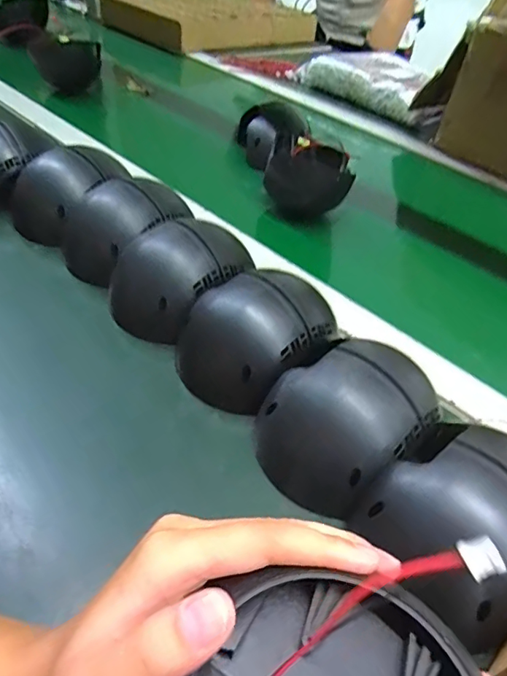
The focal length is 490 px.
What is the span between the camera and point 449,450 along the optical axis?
0.264 m

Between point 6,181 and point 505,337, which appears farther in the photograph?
point 505,337

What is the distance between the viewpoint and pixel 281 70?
101.4 centimetres

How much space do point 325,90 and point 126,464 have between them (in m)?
0.857

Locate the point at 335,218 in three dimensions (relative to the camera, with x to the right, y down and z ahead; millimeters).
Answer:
(153, -222, 915)

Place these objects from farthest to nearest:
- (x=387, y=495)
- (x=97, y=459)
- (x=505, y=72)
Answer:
(x=505, y=72)
(x=97, y=459)
(x=387, y=495)

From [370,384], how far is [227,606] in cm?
17.9

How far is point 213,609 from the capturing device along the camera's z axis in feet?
0.457

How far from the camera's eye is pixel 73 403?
35.2cm

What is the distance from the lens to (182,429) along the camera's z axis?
345mm

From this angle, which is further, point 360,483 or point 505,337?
point 505,337

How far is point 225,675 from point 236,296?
9.27 inches

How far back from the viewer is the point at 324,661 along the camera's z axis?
0.175 m

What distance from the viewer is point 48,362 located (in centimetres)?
37.9

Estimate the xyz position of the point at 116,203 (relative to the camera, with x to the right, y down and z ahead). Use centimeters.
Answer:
(-12.2, -12.0, 44.2)

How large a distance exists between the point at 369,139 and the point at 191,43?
43.9 cm

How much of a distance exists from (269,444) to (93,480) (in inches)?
4.63

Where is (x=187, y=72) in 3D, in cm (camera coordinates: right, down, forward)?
(-13.9, -55.8, 104.0)

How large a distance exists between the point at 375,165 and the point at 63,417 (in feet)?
2.438

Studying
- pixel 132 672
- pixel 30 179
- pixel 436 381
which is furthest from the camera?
pixel 30 179

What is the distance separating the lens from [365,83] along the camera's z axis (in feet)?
2.914

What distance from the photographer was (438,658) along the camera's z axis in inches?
6.67

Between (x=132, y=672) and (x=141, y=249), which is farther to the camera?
(x=141, y=249)
